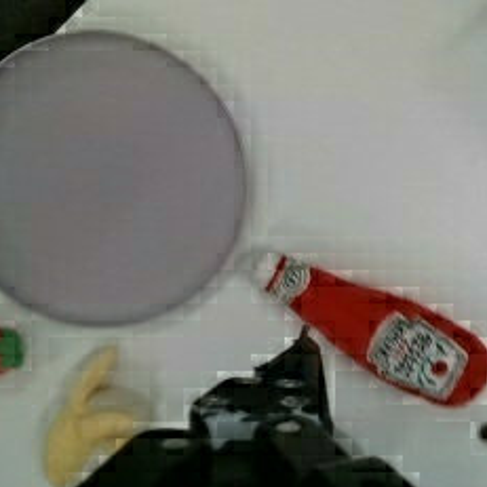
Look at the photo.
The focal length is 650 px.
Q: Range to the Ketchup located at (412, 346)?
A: Along the camera's viewing axis, the Ketchup located at (412, 346) is 20.4 inches out.
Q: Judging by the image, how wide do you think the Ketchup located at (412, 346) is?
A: Measured across, the Ketchup located at (412, 346) comes to 2.3 inches.
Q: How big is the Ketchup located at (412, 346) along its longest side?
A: Tip to tip, the Ketchup located at (412, 346) measures about 8.2 inches.
